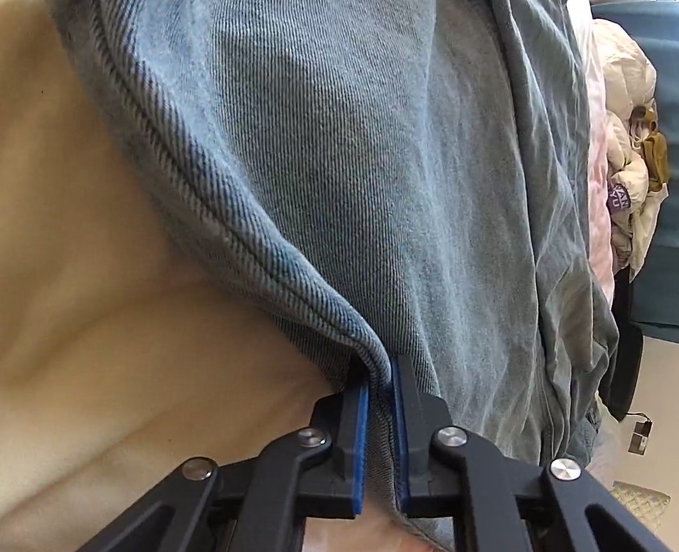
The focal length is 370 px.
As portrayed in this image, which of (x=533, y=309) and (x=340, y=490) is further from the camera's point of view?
(x=533, y=309)

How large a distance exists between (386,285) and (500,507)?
73 mm

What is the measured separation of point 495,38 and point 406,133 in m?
0.103

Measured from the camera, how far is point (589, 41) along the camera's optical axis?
0.336 m

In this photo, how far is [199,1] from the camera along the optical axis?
71 millimetres

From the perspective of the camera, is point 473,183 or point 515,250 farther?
point 515,250

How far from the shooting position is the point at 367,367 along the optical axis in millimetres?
106

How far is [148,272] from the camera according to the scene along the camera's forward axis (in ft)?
0.266

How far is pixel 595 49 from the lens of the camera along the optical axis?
35.3 cm

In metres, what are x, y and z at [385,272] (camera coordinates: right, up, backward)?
(0.014, 0.001, -0.113)

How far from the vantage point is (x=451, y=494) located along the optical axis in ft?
0.211

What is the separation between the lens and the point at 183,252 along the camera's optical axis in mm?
85

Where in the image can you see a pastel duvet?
[44, 250]

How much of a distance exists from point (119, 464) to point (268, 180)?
0.091m

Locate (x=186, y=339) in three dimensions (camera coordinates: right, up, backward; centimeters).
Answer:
(-4.1, -1.7, -9.2)

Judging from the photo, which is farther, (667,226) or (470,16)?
(667,226)

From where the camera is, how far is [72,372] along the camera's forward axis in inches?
2.84
